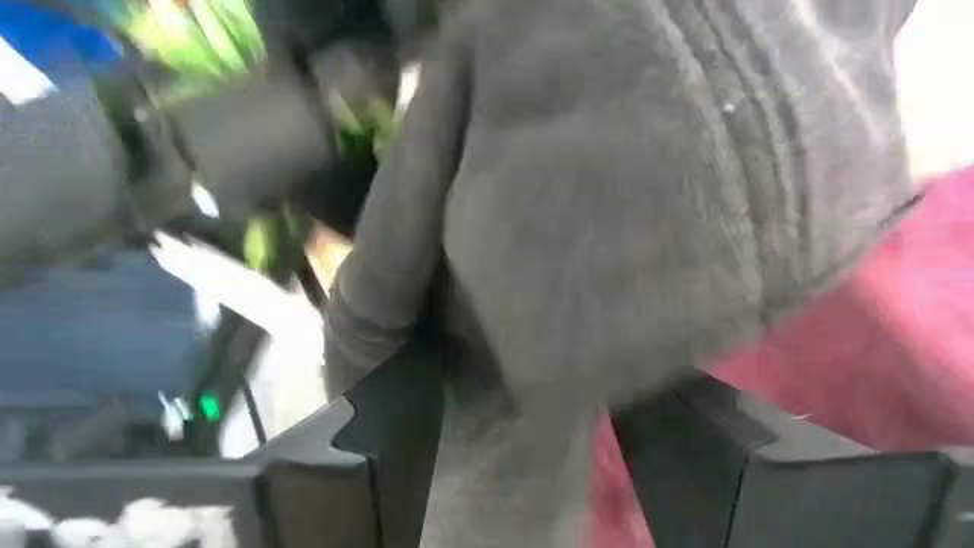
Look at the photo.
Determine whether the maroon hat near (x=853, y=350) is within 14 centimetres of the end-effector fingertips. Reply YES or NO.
YES.
